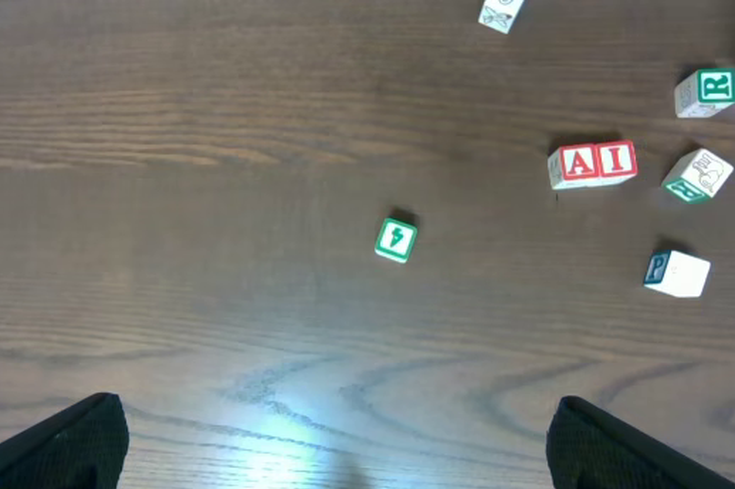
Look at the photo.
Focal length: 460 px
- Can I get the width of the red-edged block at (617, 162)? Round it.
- That'd be about 3 centimeters.
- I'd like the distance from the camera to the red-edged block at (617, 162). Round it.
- Depth: 38 centimeters.
